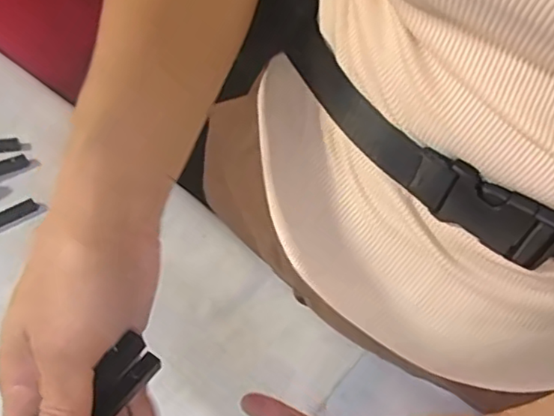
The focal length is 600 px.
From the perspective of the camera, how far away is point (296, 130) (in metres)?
0.329

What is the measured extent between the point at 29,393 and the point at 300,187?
17.2cm

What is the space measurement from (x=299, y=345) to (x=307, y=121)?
17.4 cm

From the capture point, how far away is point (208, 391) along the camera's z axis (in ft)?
1.299

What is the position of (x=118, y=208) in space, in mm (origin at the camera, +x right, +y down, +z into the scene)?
(-65, 0, 240)

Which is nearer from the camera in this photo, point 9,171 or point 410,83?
point 410,83

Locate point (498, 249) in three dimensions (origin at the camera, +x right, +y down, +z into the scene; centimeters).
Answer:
(9.6, 1.9, 26.9)

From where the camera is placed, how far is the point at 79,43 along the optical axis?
0.513 metres

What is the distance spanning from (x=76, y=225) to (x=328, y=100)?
0.149 metres

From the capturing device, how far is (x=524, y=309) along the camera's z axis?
0.287 m

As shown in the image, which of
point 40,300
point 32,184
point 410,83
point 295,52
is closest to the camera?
point 40,300

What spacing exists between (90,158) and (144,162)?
0.082ft

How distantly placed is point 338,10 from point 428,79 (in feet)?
0.239

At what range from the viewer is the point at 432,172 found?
0.883ft

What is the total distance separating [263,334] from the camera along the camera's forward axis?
42.4 centimetres

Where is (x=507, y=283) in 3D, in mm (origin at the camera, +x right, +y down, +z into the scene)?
(105, 36, 282)

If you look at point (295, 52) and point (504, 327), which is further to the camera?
point (295, 52)

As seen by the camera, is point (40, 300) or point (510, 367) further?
point (510, 367)

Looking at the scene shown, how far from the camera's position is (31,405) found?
22.6cm

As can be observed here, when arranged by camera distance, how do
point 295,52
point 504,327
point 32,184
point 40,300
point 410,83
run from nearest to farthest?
point 40,300, point 410,83, point 504,327, point 295,52, point 32,184

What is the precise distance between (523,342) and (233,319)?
0.657 ft

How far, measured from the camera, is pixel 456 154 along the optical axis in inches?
10.25

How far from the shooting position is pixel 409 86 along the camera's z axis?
256 millimetres
